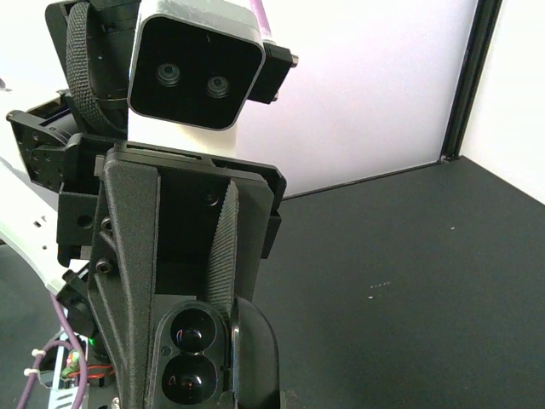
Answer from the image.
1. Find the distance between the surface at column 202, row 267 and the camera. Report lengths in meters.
The z-distance from the camera to the surface at column 202, row 267 is 0.161 meters.
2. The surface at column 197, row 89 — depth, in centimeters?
The camera sees the surface at column 197, row 89 at a depth of 12.8 centimeters.
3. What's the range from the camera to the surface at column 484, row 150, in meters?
Measured from the camera, the surface at column 484, row 150 is 0.820 meters away.
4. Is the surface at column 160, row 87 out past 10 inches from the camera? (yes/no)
No.
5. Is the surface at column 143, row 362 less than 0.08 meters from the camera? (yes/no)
No.
